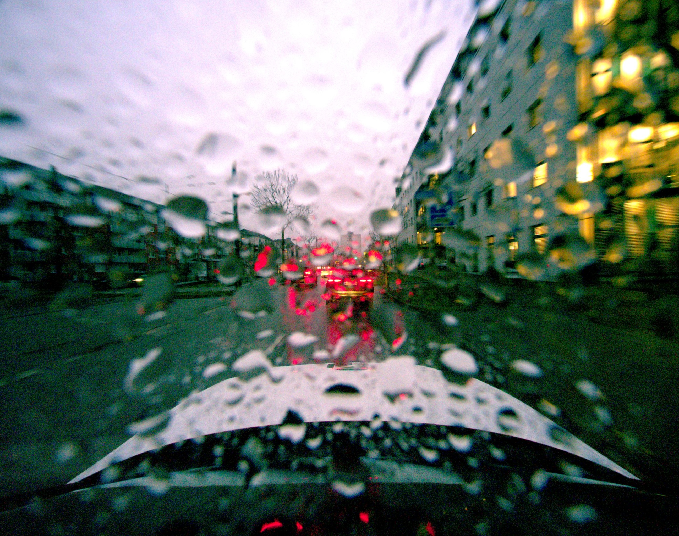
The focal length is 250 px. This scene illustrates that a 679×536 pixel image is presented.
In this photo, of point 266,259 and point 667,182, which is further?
point 266,259

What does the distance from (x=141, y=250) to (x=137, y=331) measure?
56.0 metres

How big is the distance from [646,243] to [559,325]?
11865 millimetres

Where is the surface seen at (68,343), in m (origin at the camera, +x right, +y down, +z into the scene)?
(-5.71, 1.58, 5.25)

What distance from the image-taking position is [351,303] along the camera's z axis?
9034 millimetres

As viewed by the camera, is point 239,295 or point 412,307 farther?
point 239,295

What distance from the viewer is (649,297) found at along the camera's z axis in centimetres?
786

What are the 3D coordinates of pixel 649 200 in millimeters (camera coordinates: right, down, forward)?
(14451, -3087, 12014)

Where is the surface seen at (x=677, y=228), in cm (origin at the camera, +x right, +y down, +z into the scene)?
(1572, -175, 1199)

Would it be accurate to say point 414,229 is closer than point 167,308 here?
No

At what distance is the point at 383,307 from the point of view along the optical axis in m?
9.02

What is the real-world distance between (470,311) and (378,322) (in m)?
2.94

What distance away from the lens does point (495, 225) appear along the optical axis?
1913 cm

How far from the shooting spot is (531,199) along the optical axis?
15.0 metres

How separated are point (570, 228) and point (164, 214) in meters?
67.0

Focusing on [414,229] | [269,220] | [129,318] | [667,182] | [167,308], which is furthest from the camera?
[414,229]

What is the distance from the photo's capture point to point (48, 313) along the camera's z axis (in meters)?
9.11

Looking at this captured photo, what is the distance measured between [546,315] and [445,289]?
19.0ft

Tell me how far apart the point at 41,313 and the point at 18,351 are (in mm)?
6308

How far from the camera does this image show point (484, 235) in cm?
2098

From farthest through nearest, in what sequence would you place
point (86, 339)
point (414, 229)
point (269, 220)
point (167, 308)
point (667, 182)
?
point (414, 229) > point (269, 220) > point (667, 182) > point (167, 308) > point (86, 339)

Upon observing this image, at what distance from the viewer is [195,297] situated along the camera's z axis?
13094 mm

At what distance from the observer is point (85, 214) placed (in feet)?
131
